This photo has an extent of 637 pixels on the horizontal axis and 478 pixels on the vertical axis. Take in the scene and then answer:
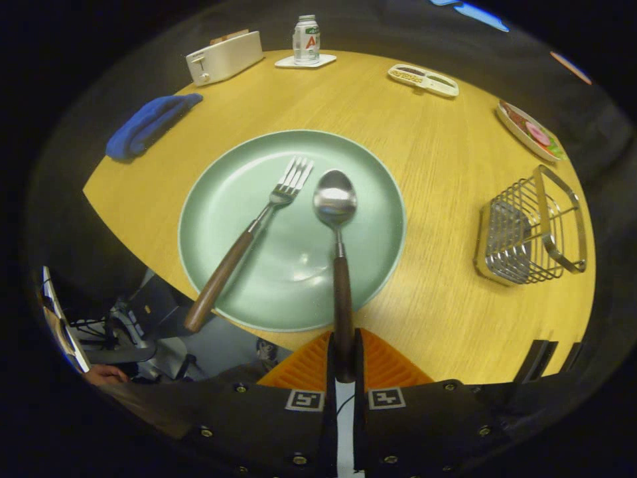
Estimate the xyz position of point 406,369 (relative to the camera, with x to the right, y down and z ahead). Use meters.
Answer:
(0.040, 0.072, 0.080)

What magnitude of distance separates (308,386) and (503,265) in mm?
197

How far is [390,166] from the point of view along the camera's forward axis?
0.226 metres

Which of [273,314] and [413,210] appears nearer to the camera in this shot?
[273,314]

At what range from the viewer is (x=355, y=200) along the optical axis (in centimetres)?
20.1

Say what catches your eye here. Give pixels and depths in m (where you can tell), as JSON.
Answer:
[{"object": "wire cutlery holder", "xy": [532, 229]}, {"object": "fork", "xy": [253, 229], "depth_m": 0.188}, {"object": "blue cloth", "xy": [149, 123]}, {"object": "white toaster", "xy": [223, 57]}, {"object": "pale green plate", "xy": [369, 199], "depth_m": 0.205}, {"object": "small white tray", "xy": [423, 79]}]

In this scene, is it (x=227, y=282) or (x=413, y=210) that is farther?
(x=413, y=210)

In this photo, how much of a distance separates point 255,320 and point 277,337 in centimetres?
3.2

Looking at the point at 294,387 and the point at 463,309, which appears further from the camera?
the point at 463,309

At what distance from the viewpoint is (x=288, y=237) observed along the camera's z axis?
0.658ft

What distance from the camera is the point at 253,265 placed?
192mm

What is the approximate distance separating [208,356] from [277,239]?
102.1 centimetres

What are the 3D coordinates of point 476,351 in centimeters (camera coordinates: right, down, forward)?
(16.0, 13.4, 15.1)

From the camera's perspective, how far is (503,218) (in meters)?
0.160

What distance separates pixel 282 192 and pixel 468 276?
213 millimetres

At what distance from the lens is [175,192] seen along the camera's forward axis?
237 mm

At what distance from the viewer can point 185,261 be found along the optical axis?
0.172 m

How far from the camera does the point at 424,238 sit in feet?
0.642
